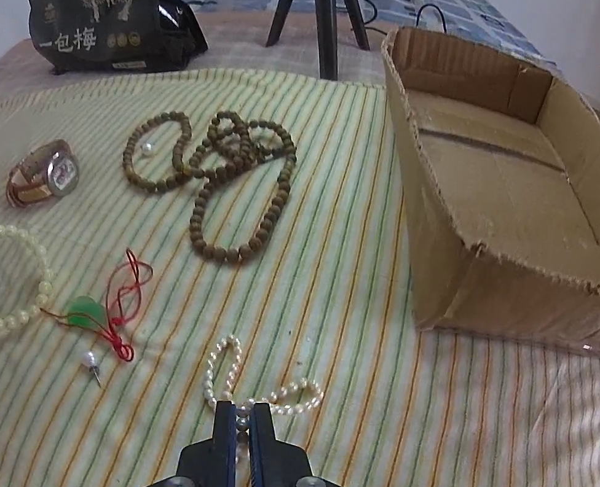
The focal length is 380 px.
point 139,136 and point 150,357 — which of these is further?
point 139,136

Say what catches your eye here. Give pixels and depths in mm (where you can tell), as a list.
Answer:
- striped cloth (355, 439): 136 mm
- pearl necklace (263, 396)

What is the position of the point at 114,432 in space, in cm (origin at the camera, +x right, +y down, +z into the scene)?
(-7.7, 7.8, 13.1)

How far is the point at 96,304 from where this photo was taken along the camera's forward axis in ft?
0.56

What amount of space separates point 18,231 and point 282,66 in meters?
0.29

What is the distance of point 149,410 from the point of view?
13.9 centimetres

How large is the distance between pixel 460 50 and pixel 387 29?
0.23 metres

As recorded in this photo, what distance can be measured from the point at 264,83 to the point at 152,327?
0.786 feet

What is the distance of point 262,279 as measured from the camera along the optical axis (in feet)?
0.60

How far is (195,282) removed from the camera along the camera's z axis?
181 millimetres

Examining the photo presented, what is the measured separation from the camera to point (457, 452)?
13.2 centimetres

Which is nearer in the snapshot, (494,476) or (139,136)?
(494,476)

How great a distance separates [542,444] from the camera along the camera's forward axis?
0.433 feet

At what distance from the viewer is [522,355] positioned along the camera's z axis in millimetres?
161

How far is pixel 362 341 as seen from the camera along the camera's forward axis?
0.538ft

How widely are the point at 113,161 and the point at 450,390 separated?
25.6cm

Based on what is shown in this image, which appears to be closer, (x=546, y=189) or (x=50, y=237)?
(x=50, y=237)

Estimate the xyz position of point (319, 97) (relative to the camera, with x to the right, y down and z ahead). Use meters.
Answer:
(0.020, -0.125, 0.306)
